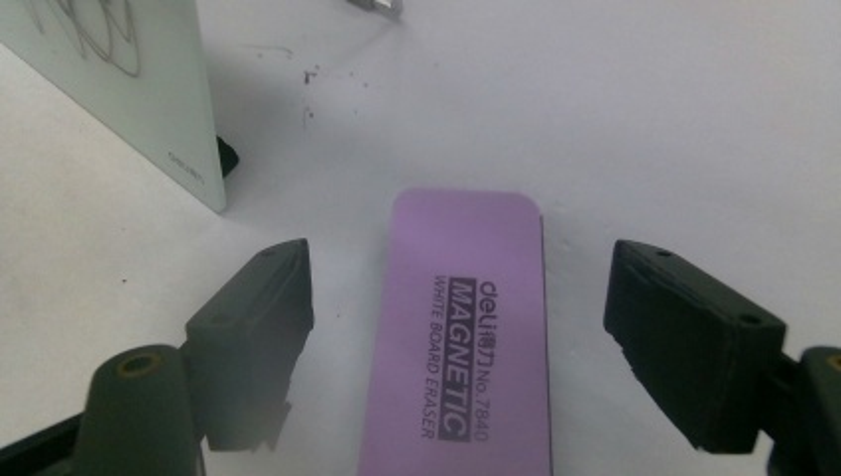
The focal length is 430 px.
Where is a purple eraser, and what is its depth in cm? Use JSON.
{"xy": [457, 419], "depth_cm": 11.6}
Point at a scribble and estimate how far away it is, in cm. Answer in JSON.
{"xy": [80, 36], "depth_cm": 16.8}
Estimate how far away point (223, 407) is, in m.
0.067
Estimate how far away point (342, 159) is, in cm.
18.8
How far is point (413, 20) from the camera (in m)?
0.226
